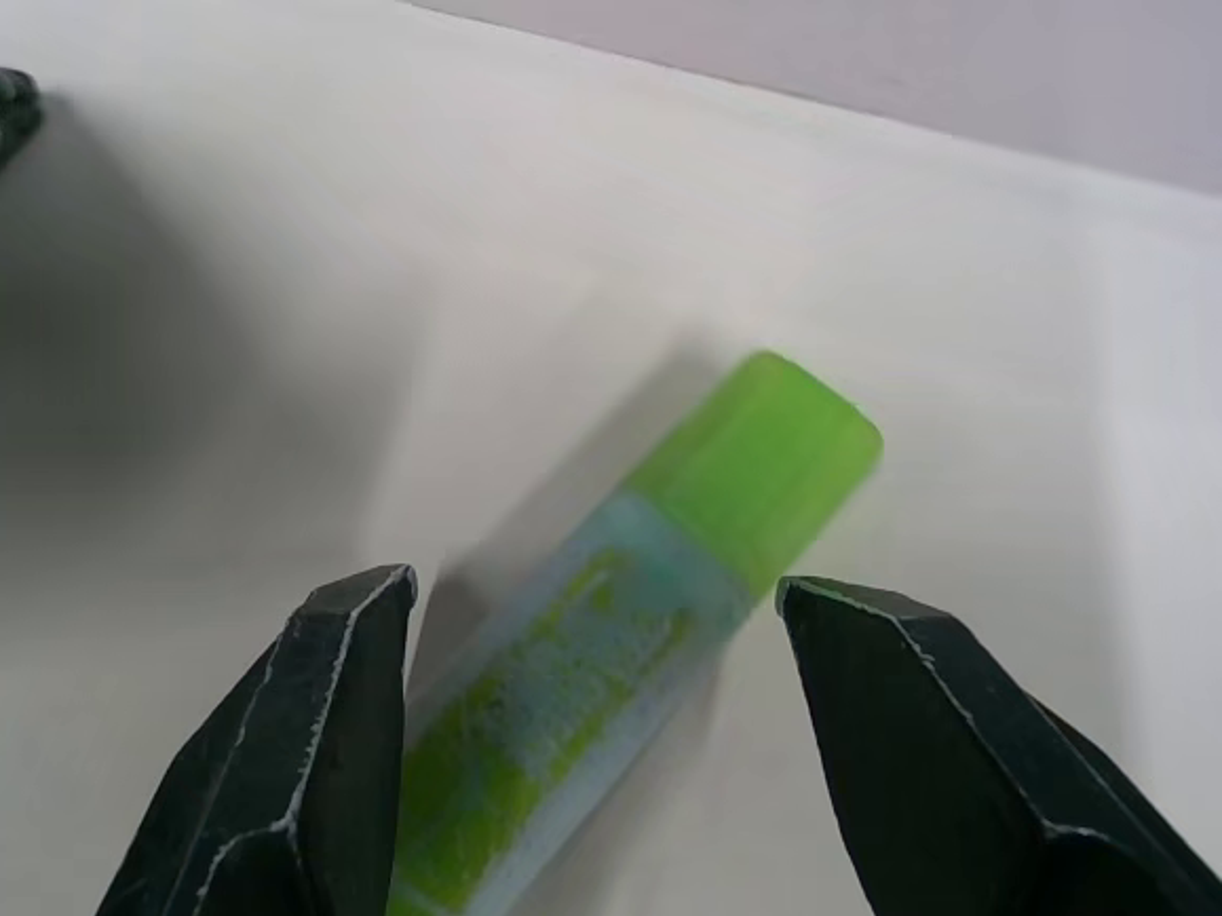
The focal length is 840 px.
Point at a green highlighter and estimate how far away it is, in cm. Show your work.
Location: (543, 708)
Edge pixels: (521, 589), (669, 714)
Apparent size = √((669 − 521)² + (714 − 589)²) = 194 px
True size ≈ 2.6 cm
Distance from the camera = focal length × true size ÷ apparent size = 840 × 2.6 ÷ 194 = 11.3 cm
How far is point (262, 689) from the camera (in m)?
0.069
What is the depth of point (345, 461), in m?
0.134
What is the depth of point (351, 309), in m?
0.148
